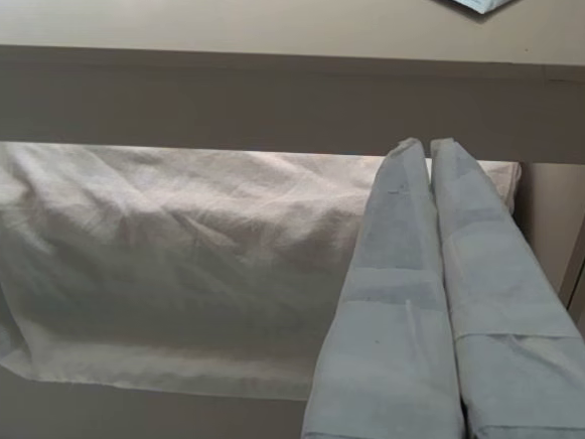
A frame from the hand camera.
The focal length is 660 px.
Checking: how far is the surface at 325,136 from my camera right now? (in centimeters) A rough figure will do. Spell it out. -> Fifty-five centimetres.
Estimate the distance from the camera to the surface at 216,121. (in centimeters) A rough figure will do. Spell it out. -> Fifty-five centimetres.
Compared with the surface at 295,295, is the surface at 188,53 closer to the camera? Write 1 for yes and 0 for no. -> 1
